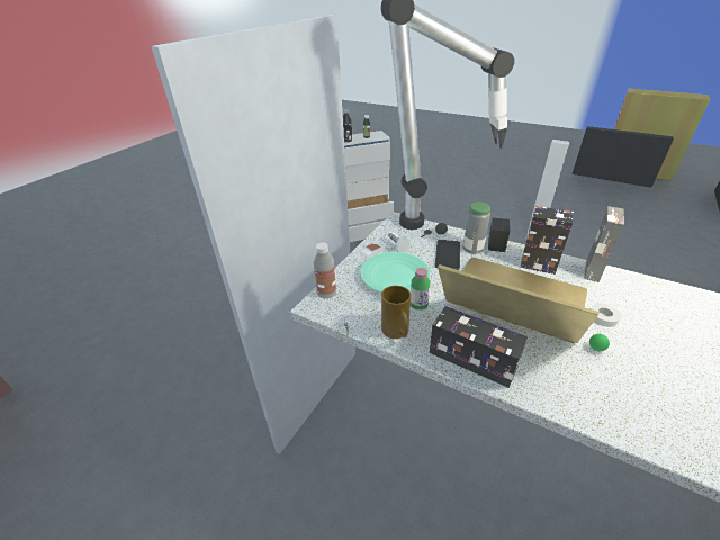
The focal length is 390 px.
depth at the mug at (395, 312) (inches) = 35
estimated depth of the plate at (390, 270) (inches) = 45
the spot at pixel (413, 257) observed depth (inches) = 46
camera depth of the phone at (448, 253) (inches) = 47
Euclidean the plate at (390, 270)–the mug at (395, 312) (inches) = 11
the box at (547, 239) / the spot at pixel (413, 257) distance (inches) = 14
